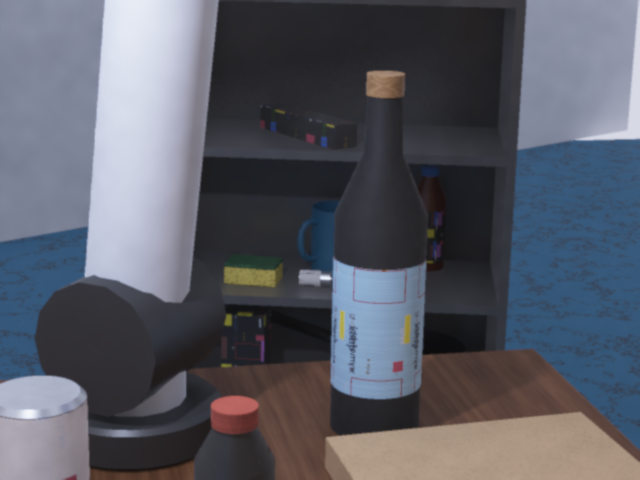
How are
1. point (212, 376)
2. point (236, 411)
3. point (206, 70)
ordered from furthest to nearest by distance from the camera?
1. point (212, 376)
2. point (206, 70)
3. point (236, 411)

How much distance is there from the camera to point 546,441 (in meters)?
0.998

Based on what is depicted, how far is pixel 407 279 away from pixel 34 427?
1.124ft

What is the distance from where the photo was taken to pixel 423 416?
110.7 cm

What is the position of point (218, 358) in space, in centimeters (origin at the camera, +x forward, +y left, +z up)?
(228.4, 18.2, -21.3)

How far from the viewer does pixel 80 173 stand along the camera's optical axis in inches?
162.89

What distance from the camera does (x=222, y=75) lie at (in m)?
2.145

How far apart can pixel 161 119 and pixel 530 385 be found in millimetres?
454

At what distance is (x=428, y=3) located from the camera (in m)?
1.848

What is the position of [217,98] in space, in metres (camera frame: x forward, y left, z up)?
(2.156, 0.174, 0.240)

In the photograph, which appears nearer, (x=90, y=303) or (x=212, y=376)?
(x=90, y=303)

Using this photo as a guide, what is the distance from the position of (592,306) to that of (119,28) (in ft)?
9.016

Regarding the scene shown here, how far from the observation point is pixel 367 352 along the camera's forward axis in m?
1.031

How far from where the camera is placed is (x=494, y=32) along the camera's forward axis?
6.860ft

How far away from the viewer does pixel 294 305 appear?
78.32 inches

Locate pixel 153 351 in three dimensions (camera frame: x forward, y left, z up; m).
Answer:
(0.958, 0.125, -0.084)

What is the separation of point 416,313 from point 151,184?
24.3 centimetres

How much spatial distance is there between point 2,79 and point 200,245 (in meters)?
1.889

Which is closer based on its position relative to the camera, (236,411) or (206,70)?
(236,411)

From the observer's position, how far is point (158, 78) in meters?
0.926

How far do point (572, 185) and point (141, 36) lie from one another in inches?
163.09

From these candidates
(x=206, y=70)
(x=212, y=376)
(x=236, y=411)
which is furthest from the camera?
(x=212, y=376)
